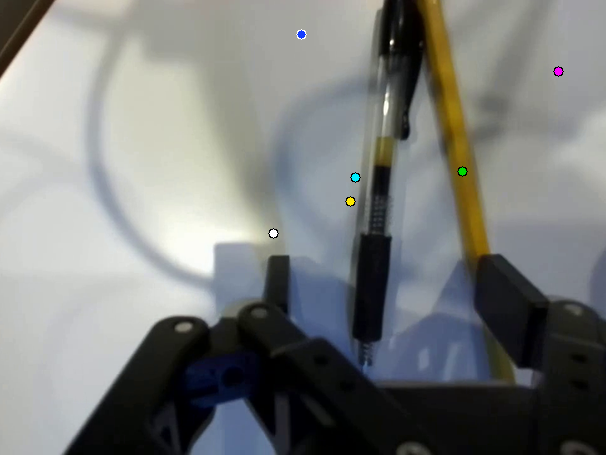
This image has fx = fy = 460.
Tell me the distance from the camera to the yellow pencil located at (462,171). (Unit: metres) 0.168
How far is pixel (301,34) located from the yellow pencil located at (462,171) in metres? 0.075
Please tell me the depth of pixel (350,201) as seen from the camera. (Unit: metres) 0.171
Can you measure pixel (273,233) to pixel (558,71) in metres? 0.118
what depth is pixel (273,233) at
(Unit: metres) 0.171
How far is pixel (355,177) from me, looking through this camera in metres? 0.170
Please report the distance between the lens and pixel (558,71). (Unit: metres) 0.168
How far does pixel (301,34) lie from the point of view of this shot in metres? 0.162
